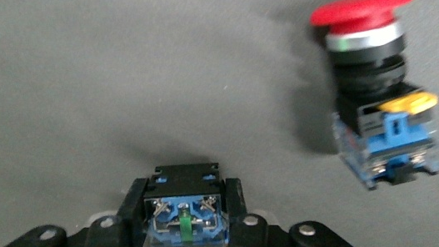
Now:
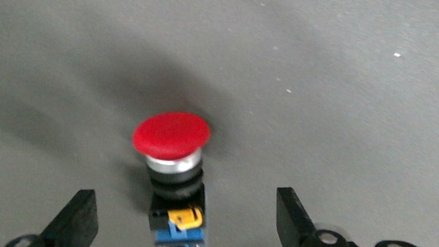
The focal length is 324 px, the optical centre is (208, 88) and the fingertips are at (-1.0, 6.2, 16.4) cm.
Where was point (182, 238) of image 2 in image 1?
[403, 142]
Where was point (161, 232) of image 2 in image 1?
[373, 140]
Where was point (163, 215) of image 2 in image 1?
[374, 111]
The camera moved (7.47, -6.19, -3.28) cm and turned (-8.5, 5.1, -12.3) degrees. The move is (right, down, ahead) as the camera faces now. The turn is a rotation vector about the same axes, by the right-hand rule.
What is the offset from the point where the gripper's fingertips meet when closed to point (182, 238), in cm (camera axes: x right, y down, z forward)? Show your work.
Match in image 1: (403, 142)
Lens distortion: small
Corrected for the turn = (403, 142) rotated by (8.5, -5.1, 12.3) degrees = (352, 127)
Disparity in x = 352 - 182 = 170 px
Pixels from centre = 352 - 208 = 144 px
Depth = (focal length * move right - pixels from centre * move ahead) / disparity = (324 * 7.47 - 144 * (-3.28)) / 170 = (2420.28 - (-472.32)) / 170 = 2892.6 / 170 = 17.0 cm
Right of the camera = (x - centre x) * depth / focal length = (182 - 208) * 17.0 / 324 = -1.4 cm
Down from the camera = (y - centre y) * depth / focal length = (238 - 88) * 17.0 / 324 = 7.9 cm
Offset = (right, down, depth) - fingertips = (-1.4, 7.9, 17.0) - (-1.0, 6.2, 16.4) = (-0.4, 1.7, 0.6) cm
Between the fingers? maybe
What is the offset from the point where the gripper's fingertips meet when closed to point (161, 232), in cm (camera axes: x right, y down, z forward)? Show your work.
Match in image 1: (373, 140)
Lens distortion: small
Corrected for the turn = (373, 140) rotated by (8.5, -5.1, 12.3) degrees = (327, 120)
Disparity in x = 327 - 161 = 166 px
Pixels from centre = 327 - 208 = 119 px
Depth = (focal length * move right - pixels from centre * move ahead) / disparity = (324 * 7.47 - 119 * (-3.28)) / 166 = (2420.28 - (-390.32)) / 166 = 2810.6 / 166 = 16.9 cm
Right of the camera = (x - centre x) * depth / focal length = (161 - 208) * 16.9 / 324 = -2.5 cm
Down from the camera = (y - centre y) * depth / focal length = (232 - 88) * 16.9 / 324 = 7.5 cm
Offset = (right, down, depth) - fingertips = (-2.5, 7.5, 16.9) - (-1.0, 6.2, 16.4) = (-1.5, 1.3, 0.5) cm
Between the fingers? maybe
